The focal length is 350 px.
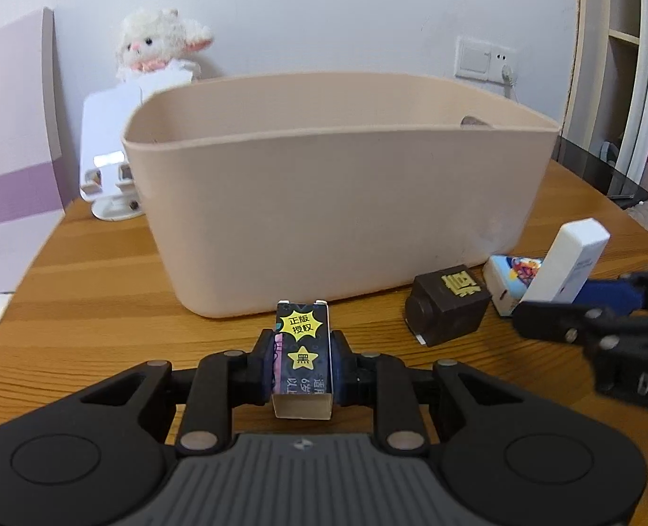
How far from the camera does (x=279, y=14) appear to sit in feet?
1.66

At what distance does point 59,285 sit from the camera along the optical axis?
0.771ft

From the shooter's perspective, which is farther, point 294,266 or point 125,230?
point 125,230

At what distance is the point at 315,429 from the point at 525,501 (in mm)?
134

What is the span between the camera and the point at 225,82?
0.29 metres

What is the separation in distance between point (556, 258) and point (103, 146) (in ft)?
1.21

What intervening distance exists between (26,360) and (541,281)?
316mm

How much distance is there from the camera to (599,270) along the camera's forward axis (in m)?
0.27

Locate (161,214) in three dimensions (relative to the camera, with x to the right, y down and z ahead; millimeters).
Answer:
(-79, -24, 157)

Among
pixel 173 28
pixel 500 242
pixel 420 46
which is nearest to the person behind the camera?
pixel 500 242

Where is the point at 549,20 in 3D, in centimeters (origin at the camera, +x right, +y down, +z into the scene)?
(56.4, -58.3, 57.0)

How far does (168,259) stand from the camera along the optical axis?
182mm

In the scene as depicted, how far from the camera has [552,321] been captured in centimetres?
13.2

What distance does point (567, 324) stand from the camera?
0.406 ft

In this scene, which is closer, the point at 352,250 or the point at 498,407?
the point at 498,407

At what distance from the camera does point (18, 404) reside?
0.476ft

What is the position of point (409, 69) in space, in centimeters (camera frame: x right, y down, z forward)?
(17.7, -38.7, 61.6)

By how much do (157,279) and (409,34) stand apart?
0.64 m

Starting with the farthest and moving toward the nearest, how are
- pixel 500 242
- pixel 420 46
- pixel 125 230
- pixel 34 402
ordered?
pixel 420 46
pixel 125 230
pixel 500 242
pixel 34 402

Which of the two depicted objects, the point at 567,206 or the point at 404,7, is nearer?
the point at 567,206

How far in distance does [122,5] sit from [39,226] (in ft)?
1.45

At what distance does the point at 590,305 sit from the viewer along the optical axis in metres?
0.12
